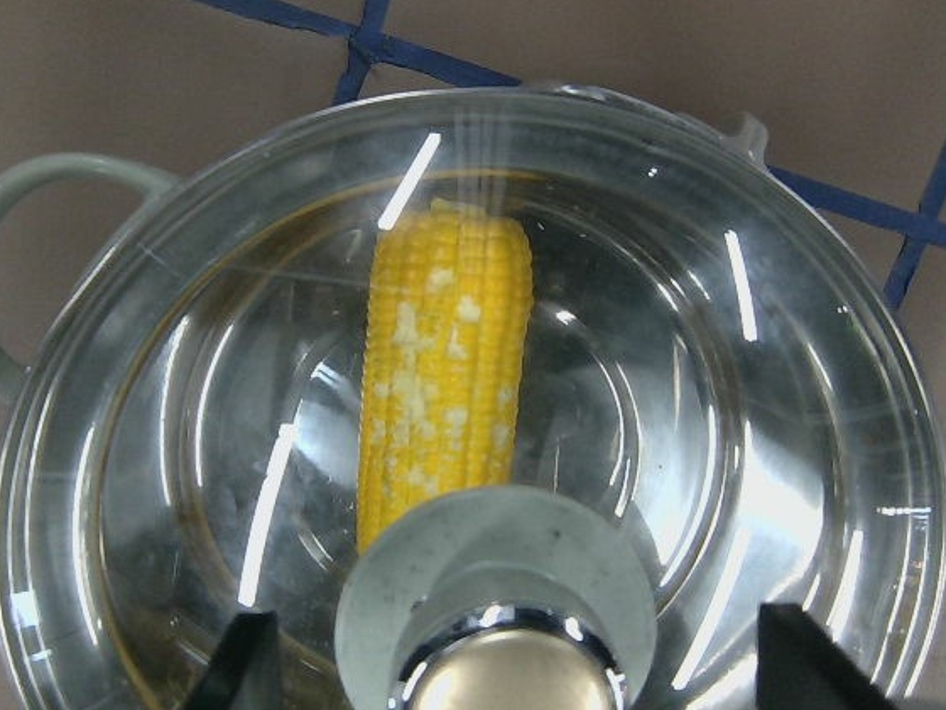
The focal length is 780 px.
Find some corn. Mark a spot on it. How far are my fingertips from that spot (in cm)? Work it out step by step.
Where the fingertips would meet: at (514, 628), depth ≈ 16.0 cm
Corn: at (448, 296), depth ≈ 22.5 cm
Ahead = object depth − fingertip depth = 22.5 − 16.0 = 6.5 cm
Right of the fingertips ≈ -1.4 cm
Down from the fingertips ≈ -7.1 cm
Distance = √(ahead² + right² + down²) = √(6.5² + (-1.4)² + (-7.1)²) = 9.7 cm
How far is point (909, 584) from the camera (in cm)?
21.2
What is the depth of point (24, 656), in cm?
19.5
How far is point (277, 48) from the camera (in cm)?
30.0
